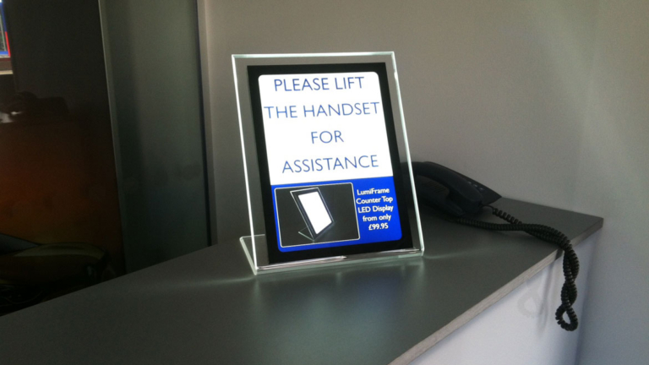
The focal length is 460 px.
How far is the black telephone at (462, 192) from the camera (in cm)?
110.1
